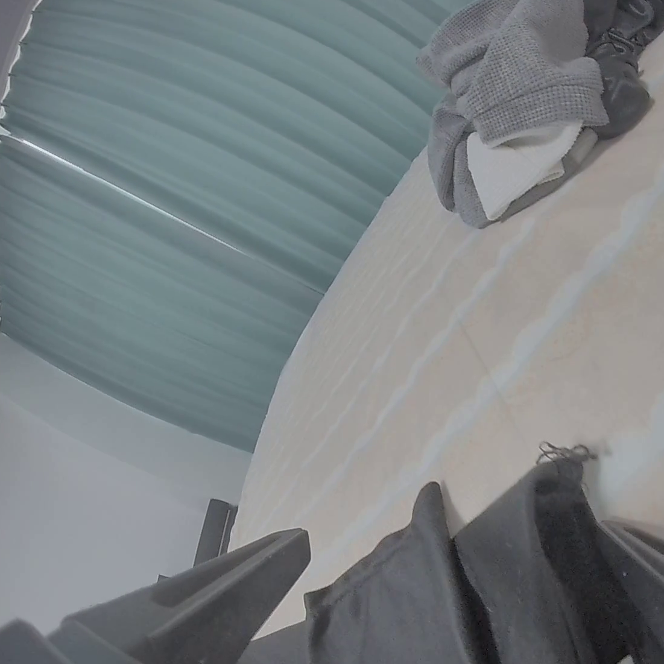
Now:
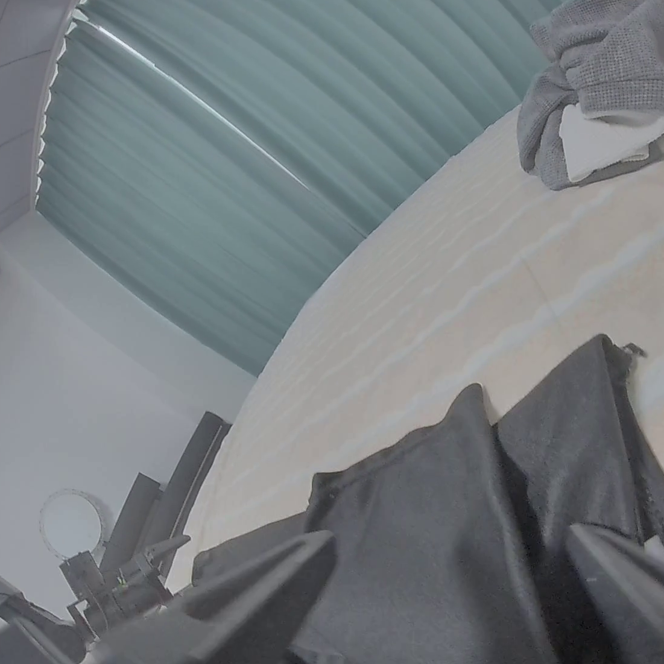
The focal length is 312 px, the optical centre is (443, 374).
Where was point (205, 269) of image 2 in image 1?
[176, 360]
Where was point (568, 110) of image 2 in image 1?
[471, 140]
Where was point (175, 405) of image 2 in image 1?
[178, 500]
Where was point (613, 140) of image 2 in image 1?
[522, 165]
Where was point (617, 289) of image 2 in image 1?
[556, 353]
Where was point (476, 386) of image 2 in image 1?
[433, 486]
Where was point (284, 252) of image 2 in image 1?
[249, 326]
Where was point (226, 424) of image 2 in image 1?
[233, 508]
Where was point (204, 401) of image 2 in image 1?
[207, 489]
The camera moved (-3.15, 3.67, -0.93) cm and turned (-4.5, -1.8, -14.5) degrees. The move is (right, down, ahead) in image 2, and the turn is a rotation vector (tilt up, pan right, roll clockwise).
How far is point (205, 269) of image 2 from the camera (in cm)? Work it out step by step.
Same point in image 1: (176, 360)
Lens distortion: too large to triangulate
Estimated depth: about 165.6 cm
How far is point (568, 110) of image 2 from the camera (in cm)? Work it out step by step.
Same point in image 1: (471, 140)
Lens distortion: too large to triangulate
Estimated depth: about 21.9 cm
